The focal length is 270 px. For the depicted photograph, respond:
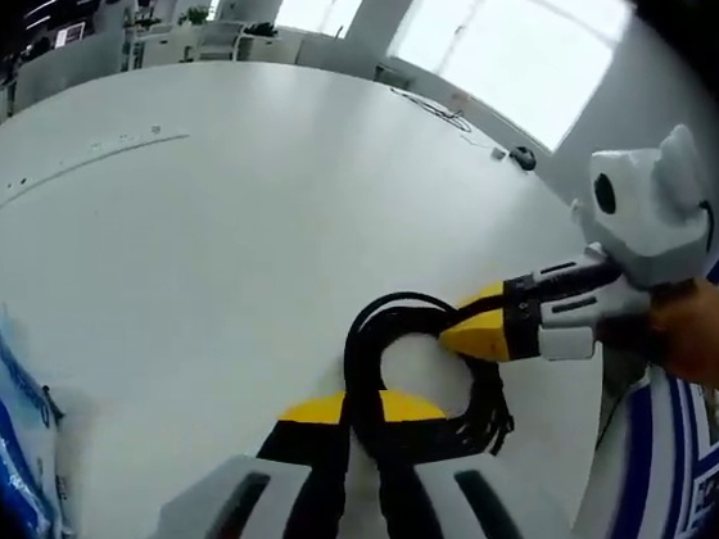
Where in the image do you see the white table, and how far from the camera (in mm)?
(202, 252), 158 mm

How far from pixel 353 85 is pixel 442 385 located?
3.151ft

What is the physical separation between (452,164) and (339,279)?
436 millimetres

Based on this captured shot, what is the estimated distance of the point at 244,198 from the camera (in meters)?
0.21

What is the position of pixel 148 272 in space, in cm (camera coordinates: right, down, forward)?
(-13.2, 0.1, 13.1)

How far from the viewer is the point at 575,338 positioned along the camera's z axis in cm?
10.2

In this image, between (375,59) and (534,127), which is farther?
(375,59)

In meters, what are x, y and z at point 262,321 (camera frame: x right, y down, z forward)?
(-0.055, 0.029, 0.145)

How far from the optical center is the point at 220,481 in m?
0.05

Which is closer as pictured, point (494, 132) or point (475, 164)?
point (475, 164)

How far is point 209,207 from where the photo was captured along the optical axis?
0.608 ft

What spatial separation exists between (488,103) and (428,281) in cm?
215.9

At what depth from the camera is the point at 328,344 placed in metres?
0.15

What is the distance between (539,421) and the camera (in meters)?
0.16

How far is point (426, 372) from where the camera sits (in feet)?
0.53

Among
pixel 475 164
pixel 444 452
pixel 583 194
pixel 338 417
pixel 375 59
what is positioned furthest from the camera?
pixel 375 59

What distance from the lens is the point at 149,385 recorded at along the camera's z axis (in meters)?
0.09

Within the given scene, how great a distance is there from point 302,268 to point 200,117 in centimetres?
29.1

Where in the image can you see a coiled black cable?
[397,311]
